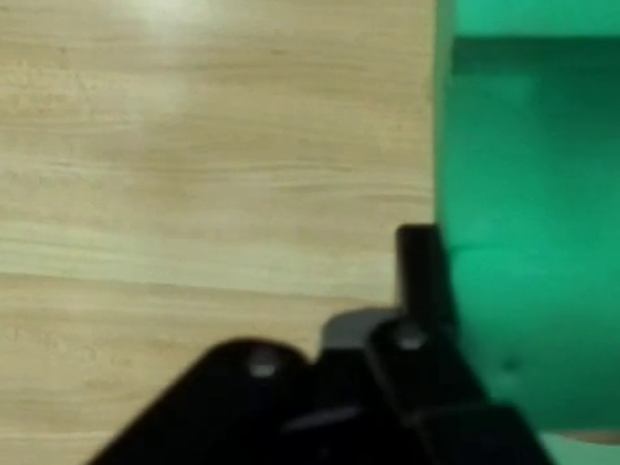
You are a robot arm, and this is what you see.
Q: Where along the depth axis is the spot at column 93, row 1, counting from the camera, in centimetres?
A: 47.1
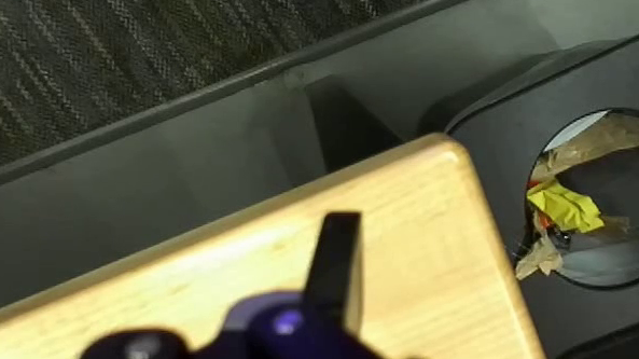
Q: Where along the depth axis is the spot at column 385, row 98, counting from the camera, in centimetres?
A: 132.2
